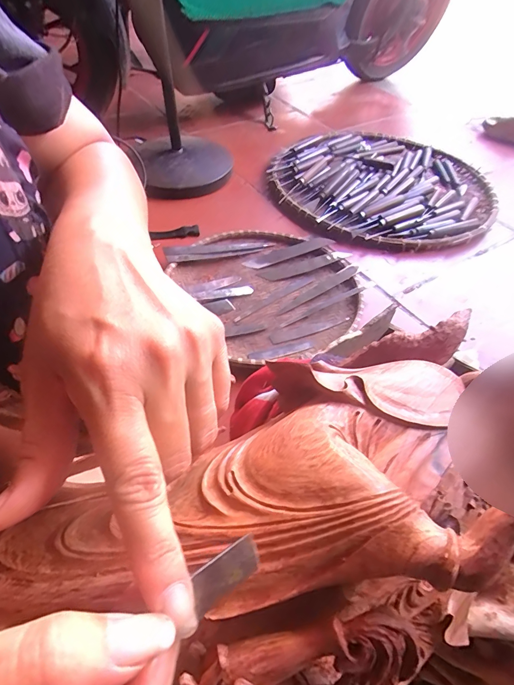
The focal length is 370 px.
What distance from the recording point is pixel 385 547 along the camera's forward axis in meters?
0.14

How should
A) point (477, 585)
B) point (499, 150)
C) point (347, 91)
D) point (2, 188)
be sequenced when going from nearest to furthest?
1. point (477, 585)
2. point (2, 188)
3. point (499, 150)
4. point (347, 91)

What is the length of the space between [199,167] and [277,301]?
44.0cm

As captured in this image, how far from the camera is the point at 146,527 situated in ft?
0.39

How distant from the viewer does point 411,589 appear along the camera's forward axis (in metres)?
0.17

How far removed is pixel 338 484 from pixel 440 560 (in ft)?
0.14

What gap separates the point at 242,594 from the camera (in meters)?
0.15

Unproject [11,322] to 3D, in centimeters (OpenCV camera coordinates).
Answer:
(-13.8, -1.1, 20.6)

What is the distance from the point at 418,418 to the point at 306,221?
0.67m

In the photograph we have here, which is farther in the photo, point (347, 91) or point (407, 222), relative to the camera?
point (347, 91)

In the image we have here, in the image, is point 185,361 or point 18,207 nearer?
point 185,361

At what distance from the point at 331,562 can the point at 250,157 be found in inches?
40.44

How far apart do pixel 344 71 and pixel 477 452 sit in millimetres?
1353

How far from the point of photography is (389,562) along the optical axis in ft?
0.45

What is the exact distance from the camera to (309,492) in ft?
0.51

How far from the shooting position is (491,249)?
739 mm

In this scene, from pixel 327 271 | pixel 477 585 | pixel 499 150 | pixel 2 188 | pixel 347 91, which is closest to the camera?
pixel 477 585

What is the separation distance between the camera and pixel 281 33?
93.6 centimetres

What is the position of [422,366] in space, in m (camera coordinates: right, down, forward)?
(0.103, 0.015, 0.227)

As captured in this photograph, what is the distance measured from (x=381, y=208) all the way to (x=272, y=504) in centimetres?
76.6

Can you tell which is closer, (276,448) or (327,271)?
(276,448)

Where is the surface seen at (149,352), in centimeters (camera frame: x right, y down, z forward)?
(-3.9, 0.4, 13.2)

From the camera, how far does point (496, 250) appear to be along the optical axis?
74.0 centimetres
